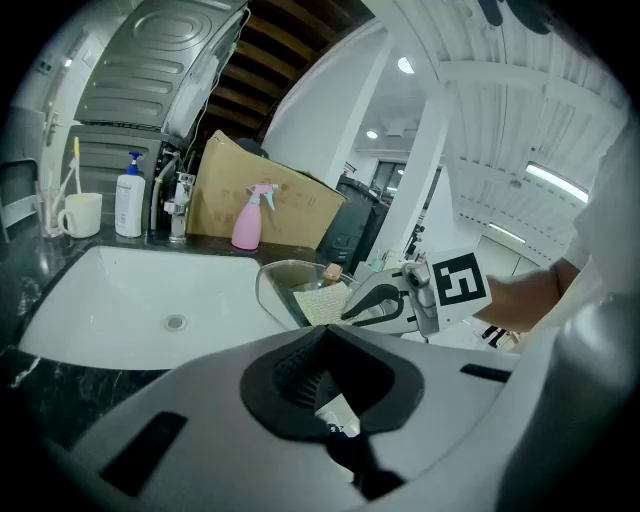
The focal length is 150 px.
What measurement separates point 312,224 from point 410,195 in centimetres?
115.5

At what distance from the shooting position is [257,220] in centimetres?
43.2

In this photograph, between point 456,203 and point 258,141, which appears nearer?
point 258,141

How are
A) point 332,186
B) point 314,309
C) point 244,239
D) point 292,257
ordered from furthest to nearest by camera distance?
point 332,186 > point 292,257 > point 244,239 > point 314,309

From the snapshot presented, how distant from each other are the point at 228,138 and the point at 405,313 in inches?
41.36

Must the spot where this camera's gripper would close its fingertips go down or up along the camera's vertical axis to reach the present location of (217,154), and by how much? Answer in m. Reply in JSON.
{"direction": "up", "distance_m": 0.321}

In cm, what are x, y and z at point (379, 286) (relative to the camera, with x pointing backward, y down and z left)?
(-21.4, 5.0, -8.5)

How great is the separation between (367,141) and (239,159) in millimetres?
6087

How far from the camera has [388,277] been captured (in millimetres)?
213

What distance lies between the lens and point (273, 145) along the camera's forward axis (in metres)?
1.537

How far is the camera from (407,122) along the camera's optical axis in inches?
127.32

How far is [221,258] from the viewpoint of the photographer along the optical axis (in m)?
0.356

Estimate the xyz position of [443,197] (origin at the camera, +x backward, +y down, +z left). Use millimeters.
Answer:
(-4102, -1867, -4057)

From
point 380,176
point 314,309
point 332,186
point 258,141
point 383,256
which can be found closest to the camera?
point 314,309

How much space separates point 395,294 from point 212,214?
51.2cm

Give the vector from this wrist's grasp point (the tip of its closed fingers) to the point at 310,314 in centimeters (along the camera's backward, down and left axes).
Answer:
(-9.9, 3.6, 2.5)

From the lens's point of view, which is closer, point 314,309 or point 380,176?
point 314,309

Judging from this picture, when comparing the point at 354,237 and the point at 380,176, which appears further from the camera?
the point at 380,176

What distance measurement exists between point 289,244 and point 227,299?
39.5cm

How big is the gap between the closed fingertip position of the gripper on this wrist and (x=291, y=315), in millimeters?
162

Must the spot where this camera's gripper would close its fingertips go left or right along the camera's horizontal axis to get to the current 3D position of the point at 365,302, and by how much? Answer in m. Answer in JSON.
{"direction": "right", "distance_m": 0.058}

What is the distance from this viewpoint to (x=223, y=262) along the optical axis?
0.346 meters

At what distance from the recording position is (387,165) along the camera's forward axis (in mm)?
5081

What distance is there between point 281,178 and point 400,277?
0.440 m

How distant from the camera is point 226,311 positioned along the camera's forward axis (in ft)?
0.729

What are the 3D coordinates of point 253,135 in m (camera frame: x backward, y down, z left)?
(-1.731, -1.685, 0.982)

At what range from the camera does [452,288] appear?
5.30 inches
